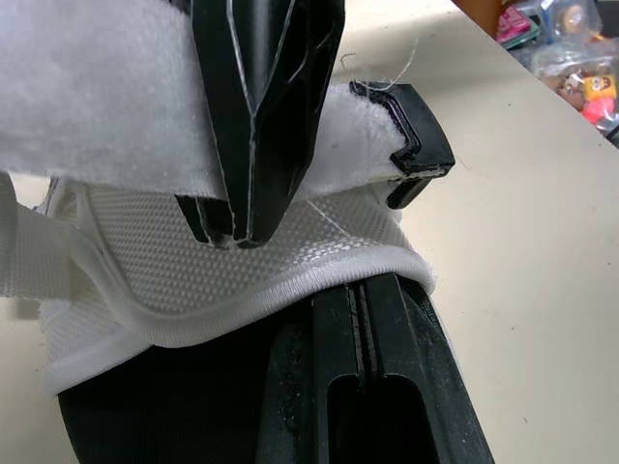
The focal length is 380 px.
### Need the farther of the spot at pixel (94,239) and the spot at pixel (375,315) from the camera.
The spot at pixel (94,239)

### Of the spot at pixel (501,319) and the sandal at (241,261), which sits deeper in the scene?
The spot at pixel (501,319)

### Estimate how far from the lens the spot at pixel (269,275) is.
3.0 in

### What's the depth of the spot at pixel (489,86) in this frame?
7.3 in

